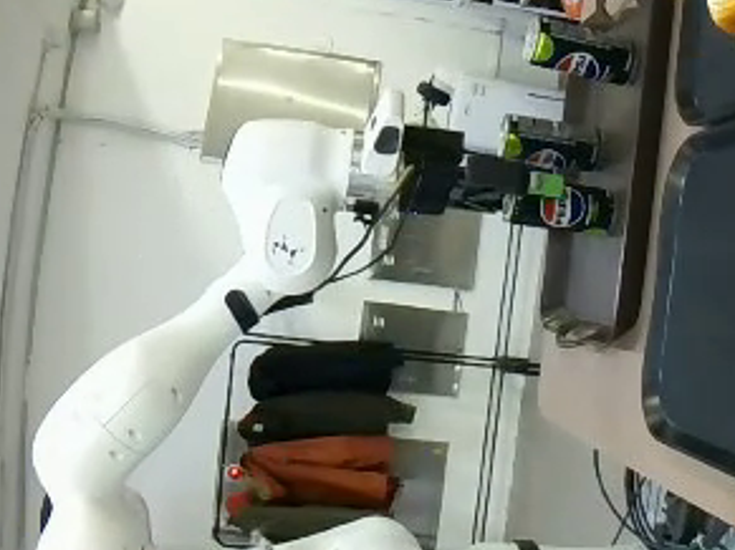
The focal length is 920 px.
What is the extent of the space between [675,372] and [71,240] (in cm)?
350.1

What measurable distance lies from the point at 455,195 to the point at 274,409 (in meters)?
3.353

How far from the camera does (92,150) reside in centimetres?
385.9

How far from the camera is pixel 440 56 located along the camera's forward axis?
13.440ft

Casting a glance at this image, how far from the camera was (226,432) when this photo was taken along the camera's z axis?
4.153m

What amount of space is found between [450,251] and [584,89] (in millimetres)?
3316

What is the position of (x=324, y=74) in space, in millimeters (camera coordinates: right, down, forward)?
(-203, -890, 4016)

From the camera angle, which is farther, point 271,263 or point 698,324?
point 271,263

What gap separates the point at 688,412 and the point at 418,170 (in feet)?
1.165

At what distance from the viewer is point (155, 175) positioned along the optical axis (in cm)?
390.3

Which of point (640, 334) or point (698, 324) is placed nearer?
point (698, 324)

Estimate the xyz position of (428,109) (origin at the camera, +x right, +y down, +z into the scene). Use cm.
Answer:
(6.1, -17.3, 94.7)

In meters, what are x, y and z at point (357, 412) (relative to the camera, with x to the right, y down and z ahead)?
(-0.053, 0.636, 4.224)

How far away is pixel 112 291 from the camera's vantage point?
12.844 ft

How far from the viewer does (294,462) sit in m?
4.125

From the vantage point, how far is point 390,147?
88.6cm

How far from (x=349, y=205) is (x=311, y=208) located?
0.044 metres

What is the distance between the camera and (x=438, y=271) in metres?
4.403

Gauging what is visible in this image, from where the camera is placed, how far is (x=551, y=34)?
90.9 cm

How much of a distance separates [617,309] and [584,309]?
152 mm
